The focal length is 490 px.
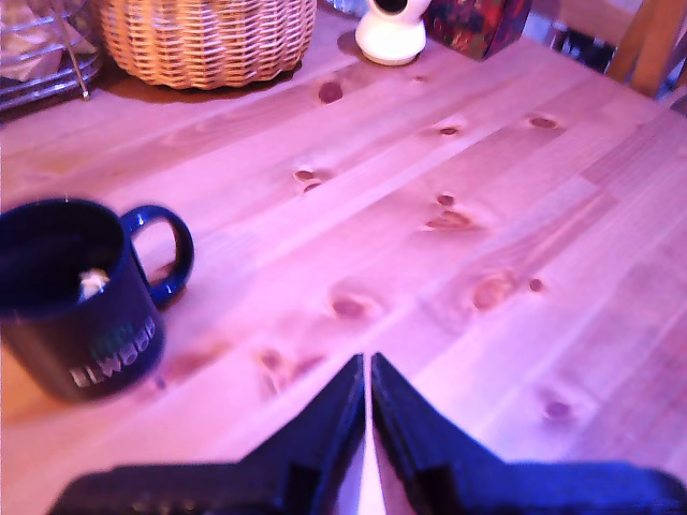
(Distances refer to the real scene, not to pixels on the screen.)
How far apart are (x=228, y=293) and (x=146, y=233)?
0.291 ft

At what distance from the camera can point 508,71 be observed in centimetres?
59.1

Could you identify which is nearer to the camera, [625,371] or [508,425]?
[508,425]

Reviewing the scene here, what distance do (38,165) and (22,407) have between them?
226 mm

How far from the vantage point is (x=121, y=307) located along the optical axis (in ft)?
0.826

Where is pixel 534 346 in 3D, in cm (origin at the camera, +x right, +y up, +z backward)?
(13.4, -6.2, -34.4)

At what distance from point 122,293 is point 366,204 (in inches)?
8.99

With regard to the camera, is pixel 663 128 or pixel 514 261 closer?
pixel 514 261

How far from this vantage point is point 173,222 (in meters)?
0.300

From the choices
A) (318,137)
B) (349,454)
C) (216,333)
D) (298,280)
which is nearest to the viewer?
(349,454)

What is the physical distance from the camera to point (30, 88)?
1.469 feet

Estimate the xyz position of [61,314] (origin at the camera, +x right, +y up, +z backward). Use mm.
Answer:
(-129, -26, -225)

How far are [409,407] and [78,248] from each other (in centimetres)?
26.1

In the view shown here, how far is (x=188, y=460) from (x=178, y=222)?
140 mm

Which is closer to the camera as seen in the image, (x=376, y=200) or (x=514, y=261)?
(x=514, y=261)

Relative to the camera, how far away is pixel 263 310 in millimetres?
345

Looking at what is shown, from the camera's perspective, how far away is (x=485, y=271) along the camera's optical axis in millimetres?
385

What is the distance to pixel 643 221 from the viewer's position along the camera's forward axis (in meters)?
0.438

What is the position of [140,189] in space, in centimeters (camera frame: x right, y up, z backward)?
(-17.1, 5.8, -41.3)

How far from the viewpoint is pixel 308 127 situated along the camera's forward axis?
0.488 m

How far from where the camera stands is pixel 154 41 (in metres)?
0.448

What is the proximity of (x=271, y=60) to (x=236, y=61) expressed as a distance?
38 mm

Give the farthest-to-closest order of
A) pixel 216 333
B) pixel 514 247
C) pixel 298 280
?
pixel 514 247 > pixel 298 280 > pixel 216 333
